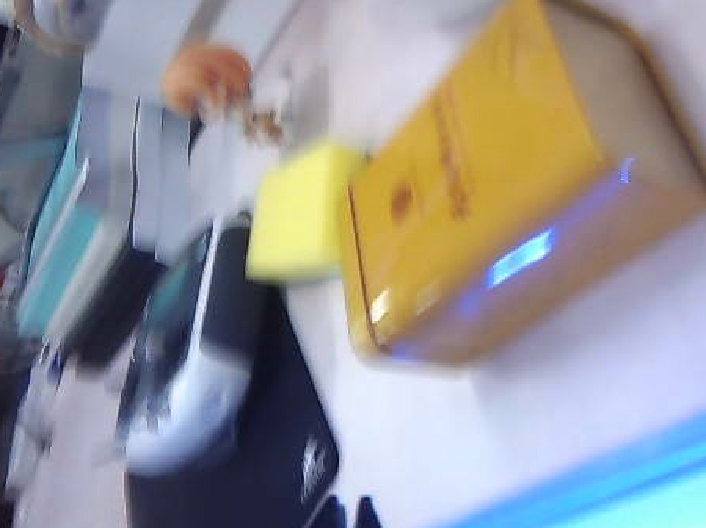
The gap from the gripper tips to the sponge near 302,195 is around 0.322 metres.
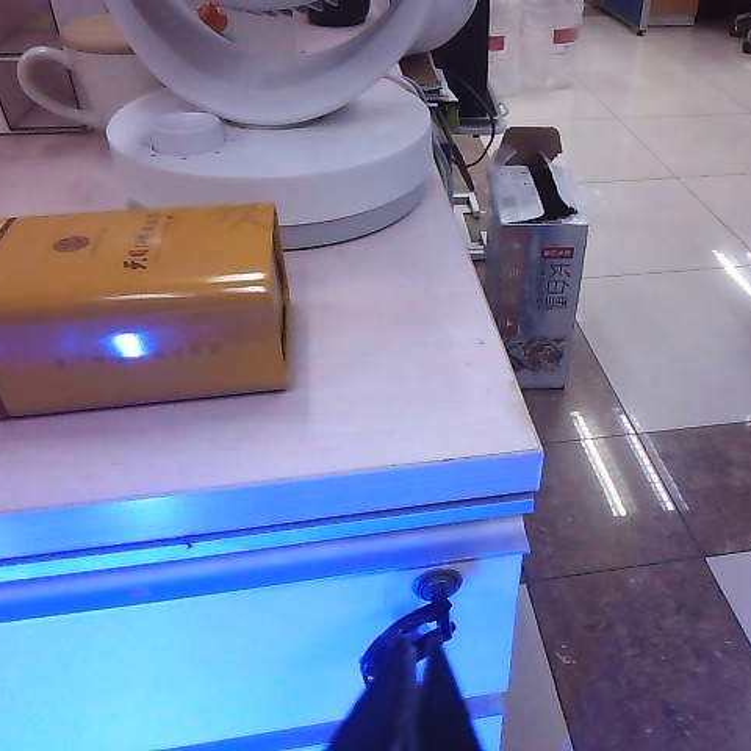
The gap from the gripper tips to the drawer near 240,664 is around 0.290 metres.
